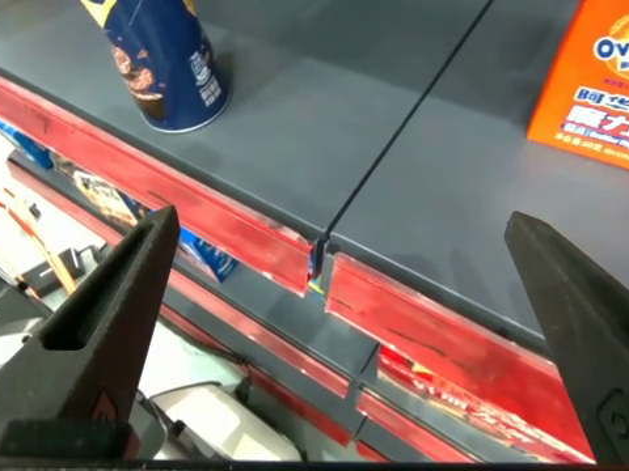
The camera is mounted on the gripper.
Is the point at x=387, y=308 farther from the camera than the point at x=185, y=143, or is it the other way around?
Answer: The point at x=185, y=143.
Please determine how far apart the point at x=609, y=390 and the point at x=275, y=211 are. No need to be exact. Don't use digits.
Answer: Two hundred one millimetres.
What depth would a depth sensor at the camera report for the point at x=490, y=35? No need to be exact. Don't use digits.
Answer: Three hundred seven millimetres.
